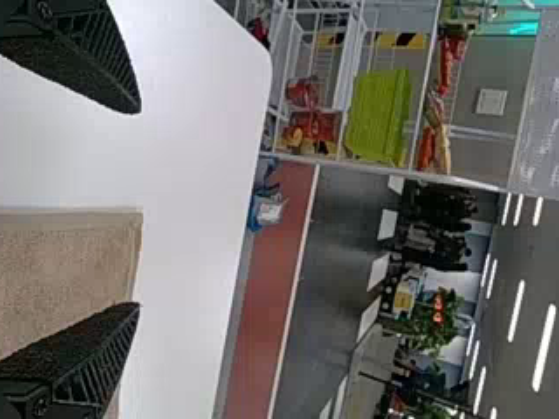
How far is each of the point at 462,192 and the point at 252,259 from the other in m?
9.304

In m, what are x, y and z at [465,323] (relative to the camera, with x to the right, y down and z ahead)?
(5.377, 3.308, 10.730)

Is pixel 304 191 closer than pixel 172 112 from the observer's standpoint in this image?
No

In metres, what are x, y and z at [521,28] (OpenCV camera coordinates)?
(1.188, -0.889, 1.801)

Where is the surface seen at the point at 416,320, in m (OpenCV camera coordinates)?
(3.251, 2.628, 8.853)

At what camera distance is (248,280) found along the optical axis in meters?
2.445

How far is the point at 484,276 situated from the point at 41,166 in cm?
1249.6

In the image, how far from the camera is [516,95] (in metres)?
1.812

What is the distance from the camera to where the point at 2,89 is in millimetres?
252

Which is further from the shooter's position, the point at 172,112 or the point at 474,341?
the point at 474,341

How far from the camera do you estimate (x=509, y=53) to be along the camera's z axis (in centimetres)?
184.5

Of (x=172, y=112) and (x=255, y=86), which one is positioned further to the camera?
(x=255, y=86)

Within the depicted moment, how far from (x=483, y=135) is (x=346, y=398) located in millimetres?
5976

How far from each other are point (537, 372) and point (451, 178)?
5.638 meters

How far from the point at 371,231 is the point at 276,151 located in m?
4.525

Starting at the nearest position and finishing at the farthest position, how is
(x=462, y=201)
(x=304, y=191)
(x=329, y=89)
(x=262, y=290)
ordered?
(x=329, y=89)
(x=262, y=290)
(x=304, y=191)
(x=462, y=201)

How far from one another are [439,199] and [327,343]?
6.663m

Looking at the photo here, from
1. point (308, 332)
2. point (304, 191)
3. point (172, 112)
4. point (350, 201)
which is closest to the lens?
point (172, 112)

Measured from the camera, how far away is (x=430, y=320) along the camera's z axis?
8.763m

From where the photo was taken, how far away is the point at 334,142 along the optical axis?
1.549m

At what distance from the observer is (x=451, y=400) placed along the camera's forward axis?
19.132ft

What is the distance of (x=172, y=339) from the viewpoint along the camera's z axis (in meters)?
0.469

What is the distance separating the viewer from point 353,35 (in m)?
1.850
